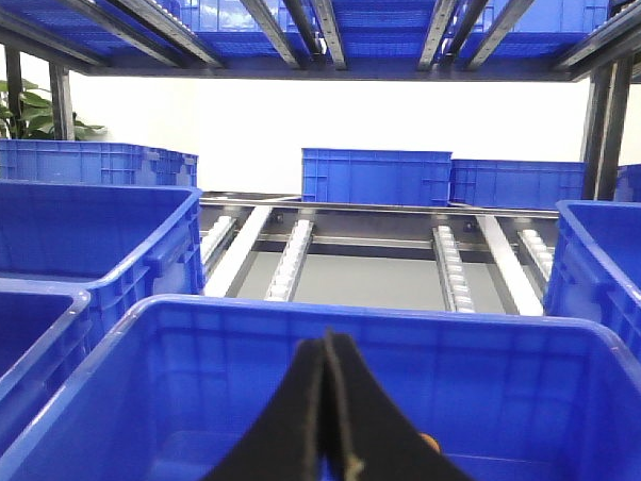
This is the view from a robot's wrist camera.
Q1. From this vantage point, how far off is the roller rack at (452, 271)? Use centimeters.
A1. 93.6 cm.

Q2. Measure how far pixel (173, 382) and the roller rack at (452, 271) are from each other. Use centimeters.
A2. 56.4 cm.

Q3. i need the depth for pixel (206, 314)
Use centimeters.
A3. 49.8 cm.

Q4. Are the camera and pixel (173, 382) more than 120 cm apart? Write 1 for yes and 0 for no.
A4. 0

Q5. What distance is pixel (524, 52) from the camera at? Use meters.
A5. 1.897 m.

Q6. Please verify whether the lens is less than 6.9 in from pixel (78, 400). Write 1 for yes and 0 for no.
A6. 0

